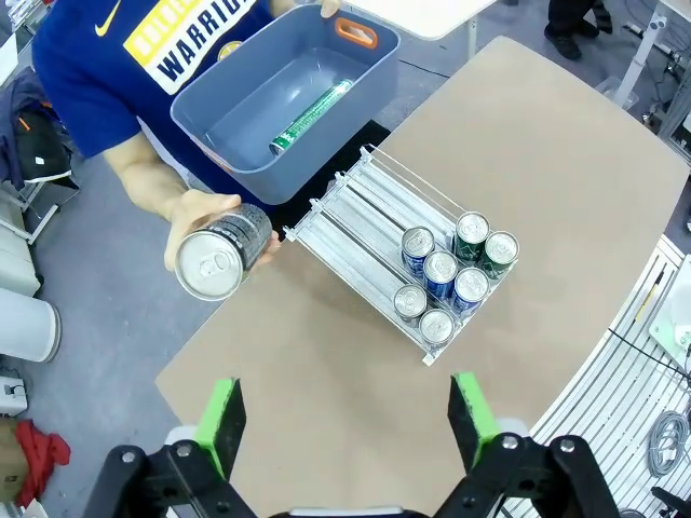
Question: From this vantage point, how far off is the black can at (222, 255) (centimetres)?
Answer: 26.6 cm

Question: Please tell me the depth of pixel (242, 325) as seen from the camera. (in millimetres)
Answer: 753 mm

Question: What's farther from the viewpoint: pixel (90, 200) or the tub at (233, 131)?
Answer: Pixel (90, 200)

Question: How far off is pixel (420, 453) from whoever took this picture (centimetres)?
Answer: 61.8 cm

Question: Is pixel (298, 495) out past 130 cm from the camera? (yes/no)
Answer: No

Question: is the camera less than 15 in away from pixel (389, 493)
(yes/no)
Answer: No

